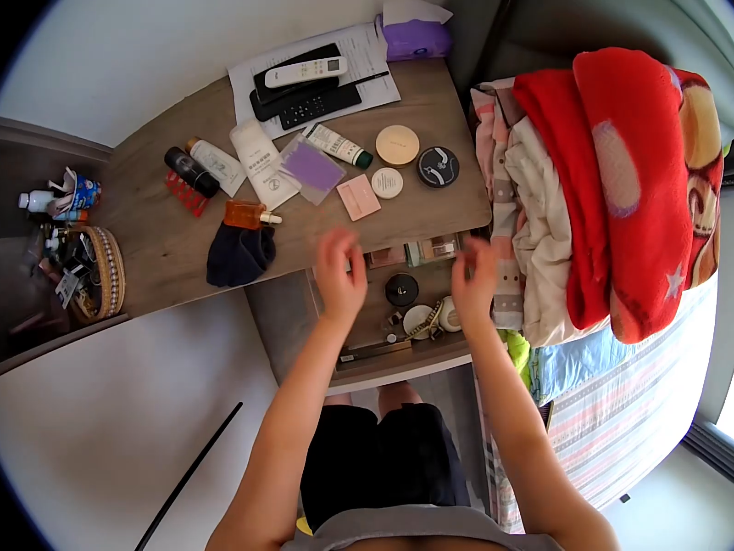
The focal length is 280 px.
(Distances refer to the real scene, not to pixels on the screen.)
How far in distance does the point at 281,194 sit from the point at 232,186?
10.7 cm

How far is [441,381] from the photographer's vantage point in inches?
51.36

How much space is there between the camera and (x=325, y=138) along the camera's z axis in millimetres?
430

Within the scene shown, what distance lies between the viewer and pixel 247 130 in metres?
0.418

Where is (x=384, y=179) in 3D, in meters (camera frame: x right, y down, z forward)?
(0.026, -0.155, 0.436)

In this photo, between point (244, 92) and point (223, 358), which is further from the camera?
point (223, 358)

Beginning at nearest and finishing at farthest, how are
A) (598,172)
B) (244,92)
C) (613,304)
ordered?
(598,172)
(613,304)
(244,92)

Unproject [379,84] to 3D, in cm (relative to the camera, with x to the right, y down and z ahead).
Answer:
(1.5, -34.6, 42.7)

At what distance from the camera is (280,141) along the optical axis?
443 mm

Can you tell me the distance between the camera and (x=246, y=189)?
1.489 ft

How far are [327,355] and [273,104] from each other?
0.439 m

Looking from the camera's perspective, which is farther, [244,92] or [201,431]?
[201,431]

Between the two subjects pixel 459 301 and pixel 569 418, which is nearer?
pixel 459 301

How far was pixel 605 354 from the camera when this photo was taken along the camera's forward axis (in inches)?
24.15

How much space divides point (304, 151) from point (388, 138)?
14.0 centimetres

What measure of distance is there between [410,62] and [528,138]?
0.931ft

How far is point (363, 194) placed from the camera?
445 mm

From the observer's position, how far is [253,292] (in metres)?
1.299

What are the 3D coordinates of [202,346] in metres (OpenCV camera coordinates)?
(-0.525, 0.219, 0.768)

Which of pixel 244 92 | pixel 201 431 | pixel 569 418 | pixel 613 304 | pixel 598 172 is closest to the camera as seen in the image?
pixel 598 172

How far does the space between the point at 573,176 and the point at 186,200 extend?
643mm

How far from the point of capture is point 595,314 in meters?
0.333

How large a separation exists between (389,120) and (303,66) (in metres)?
0.189
